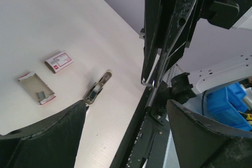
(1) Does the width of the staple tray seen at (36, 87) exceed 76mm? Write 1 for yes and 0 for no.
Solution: 0
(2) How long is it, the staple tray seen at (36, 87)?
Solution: 80mm.
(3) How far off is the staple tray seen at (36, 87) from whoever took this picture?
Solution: 345mm.
